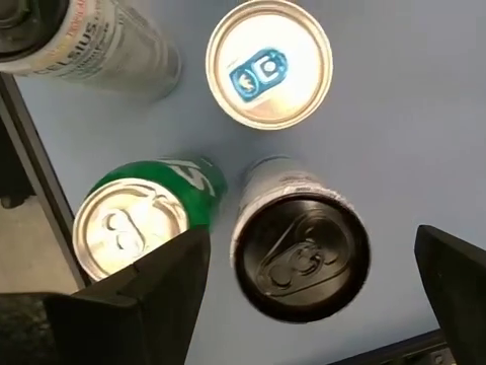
Q: What's the hand-relative offset to the black-topped can at (300,251)?
A: 5 millimetres left, 13 millimetres down, 14 millimetres forward
Q: Sideways, where's the blue-tabbed can at (268,62) compared to the fingertips?
A: 17 millimetres left
Q: Checking alignment with the green can at (132,228): does the arm go left or right?
A: Left
Q: Is the gripper's aim off the tall white can at (78,37) by no more than 47 millimetres?
A: No
Q: Using the camera on my hand, how far up or down is the blue-tabbed can at (268,62) from where I point?
A: 55 millimetres up
Q: how much further does the gripper need to advance to be level with the tall white can at (78,37)
A: 30 millimetres
